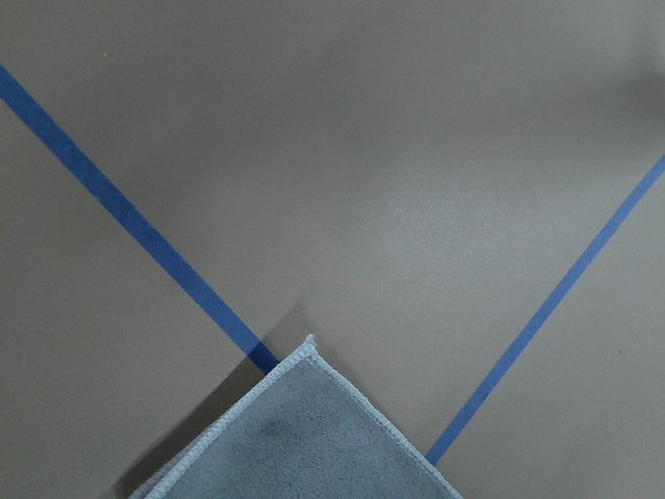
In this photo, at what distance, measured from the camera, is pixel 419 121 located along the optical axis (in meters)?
0.29

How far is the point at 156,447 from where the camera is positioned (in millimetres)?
235

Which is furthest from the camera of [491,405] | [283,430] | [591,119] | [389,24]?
[591,119]

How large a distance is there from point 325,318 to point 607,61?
0.28 metres

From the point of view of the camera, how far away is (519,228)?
1.046ft

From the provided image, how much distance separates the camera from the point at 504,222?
0.31 meters

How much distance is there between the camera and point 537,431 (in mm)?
325

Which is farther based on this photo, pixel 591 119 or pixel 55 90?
pixel 591 119

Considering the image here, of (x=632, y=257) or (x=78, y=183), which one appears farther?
(x=632, y=257)

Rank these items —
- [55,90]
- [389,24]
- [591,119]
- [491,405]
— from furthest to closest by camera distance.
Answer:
1. [591,119]
2. [491,405]
3. [389,24]
4. [55,90]

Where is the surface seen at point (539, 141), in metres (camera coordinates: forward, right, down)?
(0.325, 0.140, -0.074)

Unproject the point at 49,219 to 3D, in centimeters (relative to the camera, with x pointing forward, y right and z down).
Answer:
(21.7, -12.8, -1.4)

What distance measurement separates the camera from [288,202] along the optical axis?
0.26m

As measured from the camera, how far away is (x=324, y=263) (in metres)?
0.27

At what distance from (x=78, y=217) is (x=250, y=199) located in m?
0.08

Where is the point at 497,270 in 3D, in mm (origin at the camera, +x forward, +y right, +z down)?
(312, 107, 12)

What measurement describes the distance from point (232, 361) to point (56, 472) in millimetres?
91

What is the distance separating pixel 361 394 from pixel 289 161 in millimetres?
136

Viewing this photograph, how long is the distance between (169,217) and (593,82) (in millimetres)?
306

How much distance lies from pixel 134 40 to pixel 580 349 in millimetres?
337

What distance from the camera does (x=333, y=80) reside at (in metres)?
0.27

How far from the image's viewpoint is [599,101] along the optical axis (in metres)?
0.35
